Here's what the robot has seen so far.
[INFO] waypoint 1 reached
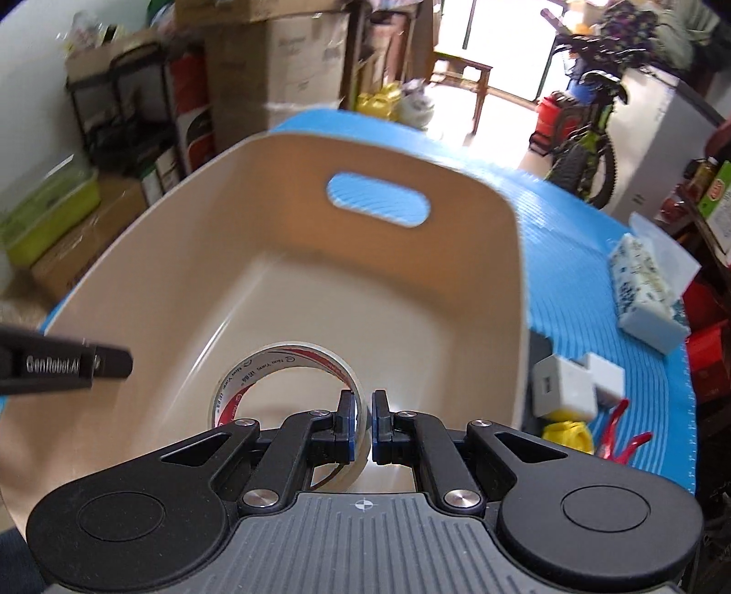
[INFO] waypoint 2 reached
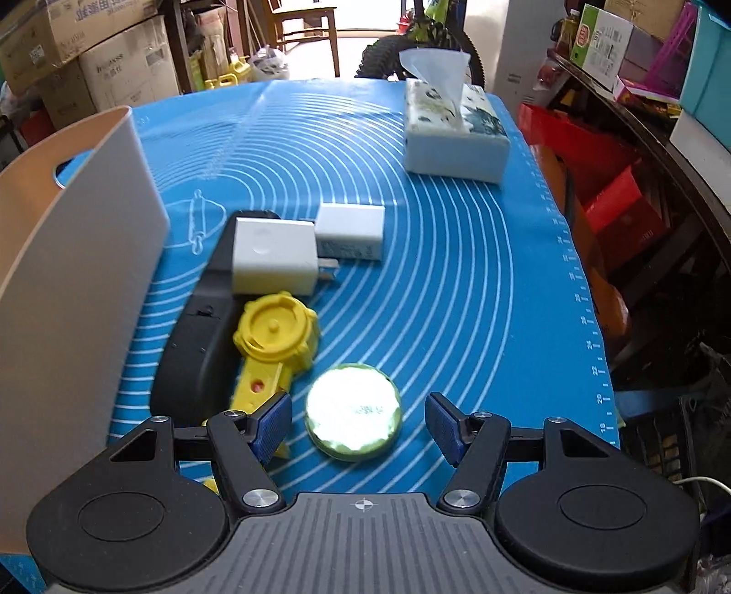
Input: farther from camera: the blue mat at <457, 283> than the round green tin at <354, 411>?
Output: Yes.
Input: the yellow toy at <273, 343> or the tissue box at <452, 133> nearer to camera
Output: The yellow toy.
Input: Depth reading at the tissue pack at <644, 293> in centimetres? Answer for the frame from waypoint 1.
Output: 26.9 centimetres.
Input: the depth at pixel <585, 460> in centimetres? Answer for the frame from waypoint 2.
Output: 6.1 centimetres.
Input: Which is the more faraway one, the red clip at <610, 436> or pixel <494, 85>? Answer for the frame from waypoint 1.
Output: Pixel <494, 85>.
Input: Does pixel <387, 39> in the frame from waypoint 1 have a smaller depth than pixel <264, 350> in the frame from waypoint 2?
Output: No.
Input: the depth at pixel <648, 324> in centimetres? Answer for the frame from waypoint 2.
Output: 54.9 centimetres.
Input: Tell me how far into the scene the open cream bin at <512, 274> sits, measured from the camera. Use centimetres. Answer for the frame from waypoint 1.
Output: 16.9 centimetres.
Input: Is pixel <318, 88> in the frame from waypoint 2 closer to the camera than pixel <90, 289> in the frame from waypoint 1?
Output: No.
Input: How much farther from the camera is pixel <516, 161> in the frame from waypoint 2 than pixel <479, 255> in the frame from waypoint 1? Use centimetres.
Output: 7.4 centimetres.
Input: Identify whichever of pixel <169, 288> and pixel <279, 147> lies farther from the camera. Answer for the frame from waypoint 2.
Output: Pixel <279, 147>.
